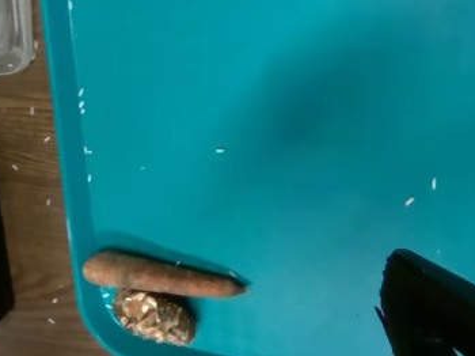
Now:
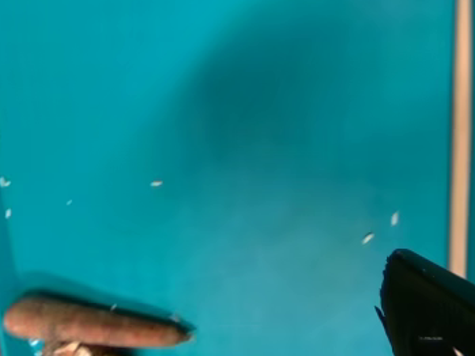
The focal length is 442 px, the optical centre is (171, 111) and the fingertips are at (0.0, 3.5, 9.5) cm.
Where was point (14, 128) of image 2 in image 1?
[99, 105]
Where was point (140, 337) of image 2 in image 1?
[201, 287]
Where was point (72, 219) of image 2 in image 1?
[145, 186]
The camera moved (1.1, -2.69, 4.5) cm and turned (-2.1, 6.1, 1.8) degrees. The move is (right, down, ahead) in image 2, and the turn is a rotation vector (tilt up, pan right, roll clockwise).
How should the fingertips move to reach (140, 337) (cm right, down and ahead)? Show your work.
In image 1: (201, 287)
Lens distortion: small
Corrected for the turn = (201, 287) rotated by (2.1, -6.1, -1.8) degrees = (159, 268)
Disparity in y = 268 - 337 = -69 px
Pixels from centre = 268 - 111 = 157 px
Depth = (focal length * move down - pixels from centre * move ahead) / disparity = (442 * (-2.69) - 157 * 4.5) / (-69) = (-1188.98 - 706.5) / (-69) = -1895.48 / (-69) = 27.5 cm
Right of the camera = (x - centre x) * depth / focal length = (140 - 171) * 27.5 / 442 = -1.9 cm
Down from the camera = (y - centre y) * depth / focal length = (337 - 111) * 27.5 / 442 = 14.1 cm
From the fingertips = (right, down, depth) - fingertips = (-1.9, 14.1, 27.5) - (0.0, 3.5, 9.5) = (-1.9, 10.6, 18.0) cm
Would closing now pinch that exact spot? no
